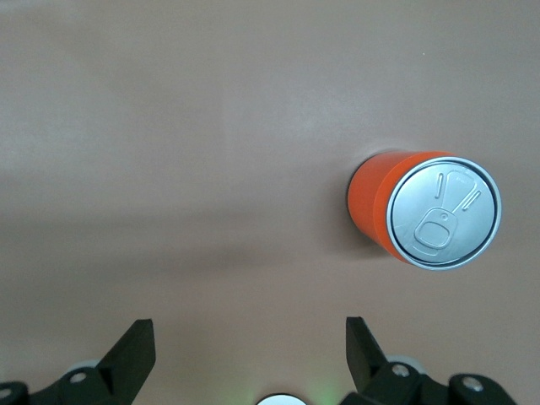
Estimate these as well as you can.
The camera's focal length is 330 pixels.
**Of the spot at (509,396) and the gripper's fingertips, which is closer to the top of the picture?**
The gripper's fingertips are nearer the top of the picture than the spot at (509,396).

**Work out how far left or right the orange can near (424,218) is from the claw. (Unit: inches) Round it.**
9 inches right, approximately.

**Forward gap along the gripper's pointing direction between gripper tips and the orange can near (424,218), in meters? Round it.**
The orange can near (424,218) is 0.30 meters ahead.

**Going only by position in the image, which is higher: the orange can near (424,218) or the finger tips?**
In the image, the orange can near (424,218) appears higher than the finger tips.

